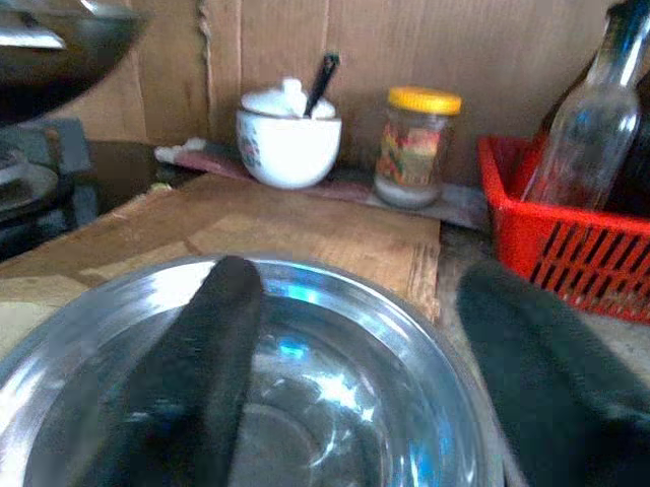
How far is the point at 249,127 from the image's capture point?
1.394 ft

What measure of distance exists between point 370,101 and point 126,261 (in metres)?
0.333

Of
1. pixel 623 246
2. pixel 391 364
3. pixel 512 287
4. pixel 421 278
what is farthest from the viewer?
pixel 421 278

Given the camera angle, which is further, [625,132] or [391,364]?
[625,132]

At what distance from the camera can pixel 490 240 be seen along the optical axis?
15.92 inches

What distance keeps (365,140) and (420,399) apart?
399 millimetres

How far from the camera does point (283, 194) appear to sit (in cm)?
45.1

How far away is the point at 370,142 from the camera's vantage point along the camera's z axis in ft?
1.691

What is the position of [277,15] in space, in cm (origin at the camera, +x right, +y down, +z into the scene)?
(-5.6, -26.4, 48.5)

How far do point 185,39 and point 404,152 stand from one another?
13.16 inches

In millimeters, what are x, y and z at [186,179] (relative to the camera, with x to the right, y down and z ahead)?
(-157, -68, 468)

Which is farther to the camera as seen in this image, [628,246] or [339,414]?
[628,246]

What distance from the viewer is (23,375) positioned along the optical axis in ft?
0.478

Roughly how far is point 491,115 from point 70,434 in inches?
18.47

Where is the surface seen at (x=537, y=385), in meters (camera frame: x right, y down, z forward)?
(0.036, 0.024, 0.069)

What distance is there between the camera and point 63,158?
437mm

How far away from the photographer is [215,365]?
64mm

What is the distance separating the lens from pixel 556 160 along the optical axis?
0.293 m

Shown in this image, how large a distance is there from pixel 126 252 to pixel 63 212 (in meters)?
0.104

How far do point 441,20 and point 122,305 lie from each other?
1.399 ft

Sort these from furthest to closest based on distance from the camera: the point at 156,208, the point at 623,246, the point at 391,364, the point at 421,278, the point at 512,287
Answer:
the point at 156,208 → the point at 421,278 → the point at 623,246 → the point at 391,364 → the point at 512,287

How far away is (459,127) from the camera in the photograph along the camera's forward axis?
47.7cm

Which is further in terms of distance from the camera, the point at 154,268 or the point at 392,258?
the point at 392,258
